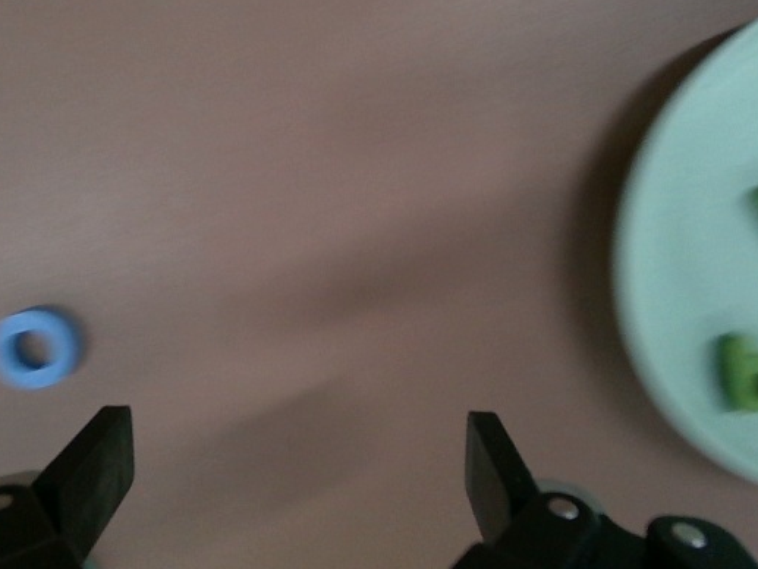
- my fingertips and the green plate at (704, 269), less than 100 mm apart? Answer yes or no.
- no
